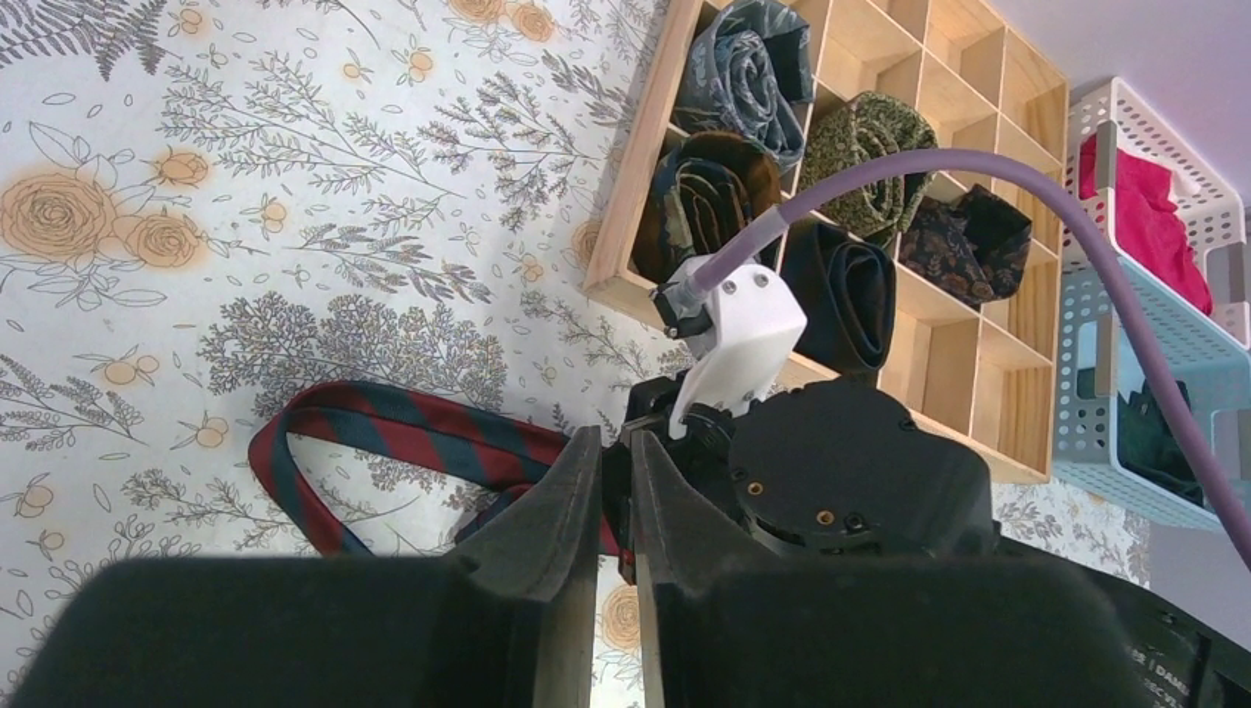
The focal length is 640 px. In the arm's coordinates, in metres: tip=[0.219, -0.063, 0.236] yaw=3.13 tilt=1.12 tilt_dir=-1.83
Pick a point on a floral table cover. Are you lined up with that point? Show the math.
Floral table cover: pixel (310, 173)
Where the gripper would land if lowered vertically: (434, 464)
Offset right in the picture ≈ -0.076 m
Offset up in the picture ≈ 0.156 m
Picture right, in the arm's axes = (cos(yaw), sin(yaw)) = (cos(3.13), sin(3.13)) = (-1.000, 0.012)
Picture up, in the arm's axes = (-sin(yaw), cos(yaw)) = (-0.012, -1.000)
Move = offset right × picture right + offset up × picture up = -0.076 × (-1.000, 0.012) + 0.156 × (-0.012, -1.000) = (0.074, -0.157) m
New position = tip + move = (0.219, -0.063) + (0.074, -0.157) = (0.293, -0.220) m
Length of the move = √(0.074² + (-0.157)²) = 0.174 m
Lined up (within 0.02 m)? 0.174 ≥ 0.02, so no
